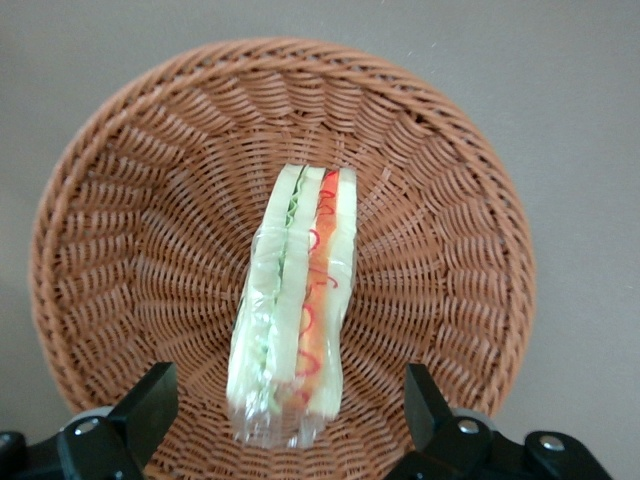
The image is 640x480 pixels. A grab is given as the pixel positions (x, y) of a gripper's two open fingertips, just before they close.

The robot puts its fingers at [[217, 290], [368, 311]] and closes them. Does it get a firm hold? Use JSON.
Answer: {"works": true}

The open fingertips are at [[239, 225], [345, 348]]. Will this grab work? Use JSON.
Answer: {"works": false, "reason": "finger_hits_object"}

